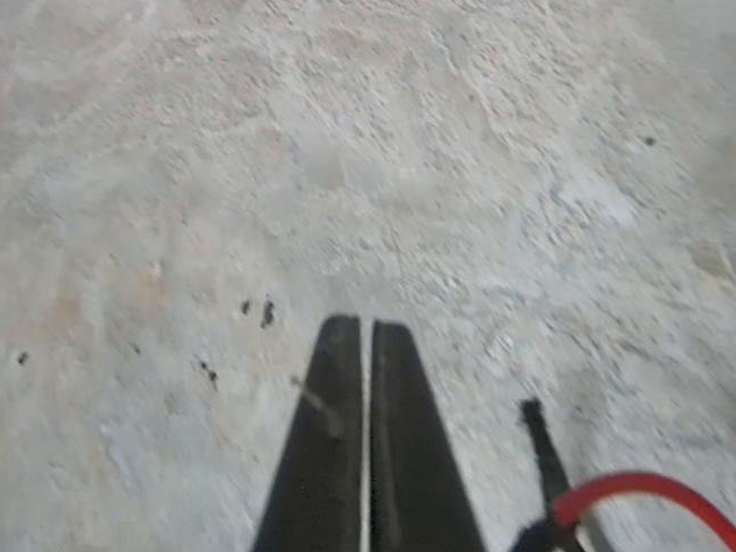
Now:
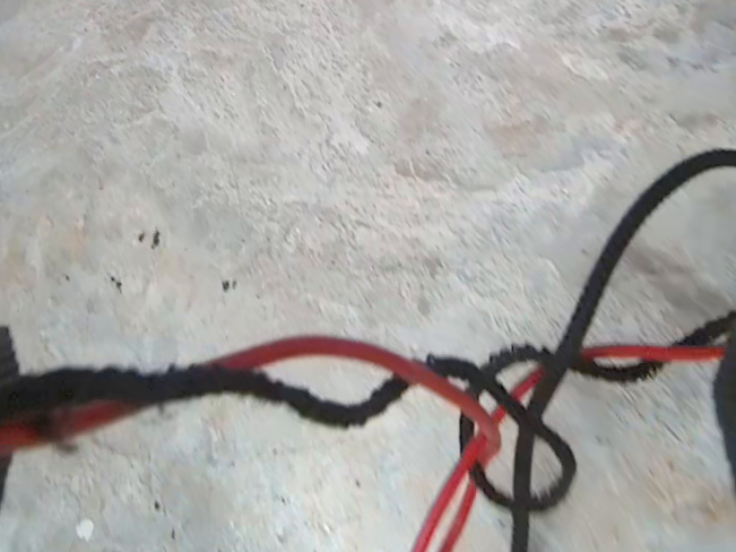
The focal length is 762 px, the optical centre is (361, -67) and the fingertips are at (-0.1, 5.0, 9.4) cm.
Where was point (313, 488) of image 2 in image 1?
out of view
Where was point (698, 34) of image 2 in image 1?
out of view
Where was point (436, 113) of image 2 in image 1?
out of view
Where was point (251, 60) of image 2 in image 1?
[412, 50]
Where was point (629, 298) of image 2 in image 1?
out of view
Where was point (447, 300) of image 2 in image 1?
out of view
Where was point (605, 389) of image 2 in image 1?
out of view
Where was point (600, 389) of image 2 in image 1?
out of view
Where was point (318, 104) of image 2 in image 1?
[532, 130]
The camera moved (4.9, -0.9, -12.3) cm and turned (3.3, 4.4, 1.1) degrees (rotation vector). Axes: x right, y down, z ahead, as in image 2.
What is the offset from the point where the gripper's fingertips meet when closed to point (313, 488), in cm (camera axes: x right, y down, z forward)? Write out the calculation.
In image 1: out of view, so can't triangulate
Depth ≈ 26.4 cm
Right of the camera ≈ -1.6 cm
Down from the camera ≈ 17.9 cm
Offset = (right, down, depth) - fingertips = (-1.6, 17.9, 26.4) - (-0.1, 5.0, 9.4) = (-1.5, 12.9, 17.0) cm
Between the fingers? no
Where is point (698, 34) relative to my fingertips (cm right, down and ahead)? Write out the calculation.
In image 1: out of view, so can't triangulate
Depth ≈ 25.8 cm
Right of the camera ≈ 11.4 cm
Down from the camera ≈ 3.2 cm
Offset = (right, down, depth) - fingertips = (11.4, 3.2, 25.8) - (-0.1, 5.0, 9.4) = (11.5, -1.8, 16.4) cm
Between the fingers? no
